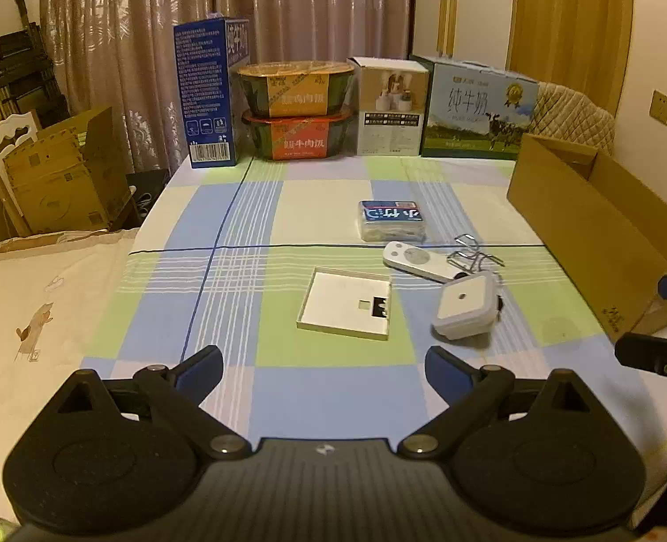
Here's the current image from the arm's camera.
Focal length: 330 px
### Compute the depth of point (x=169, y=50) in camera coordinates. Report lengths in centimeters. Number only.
112.4

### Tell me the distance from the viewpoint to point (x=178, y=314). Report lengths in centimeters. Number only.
31.7

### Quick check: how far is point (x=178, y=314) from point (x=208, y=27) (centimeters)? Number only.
43.6

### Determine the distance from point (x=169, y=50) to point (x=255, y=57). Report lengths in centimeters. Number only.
42.2

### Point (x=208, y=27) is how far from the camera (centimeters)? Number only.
38.3

